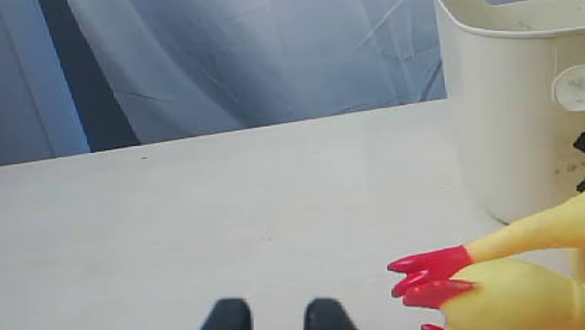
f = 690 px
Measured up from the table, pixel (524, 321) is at 6.6 centimetres.
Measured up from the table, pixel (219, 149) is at 0.0 centimetres.
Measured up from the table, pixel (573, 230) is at 7.5 centimetres.
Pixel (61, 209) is 0.0 centimetres above the table.
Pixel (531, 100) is 10.3 centimetres above the table.
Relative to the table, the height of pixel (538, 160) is 6.0 centimetres.
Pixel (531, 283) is 8.0 centimetres above the table.
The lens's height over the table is 28.0 centimetres.
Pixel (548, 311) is 6.9 centimetres above the table.
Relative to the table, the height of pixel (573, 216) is 8.0 centimetres.
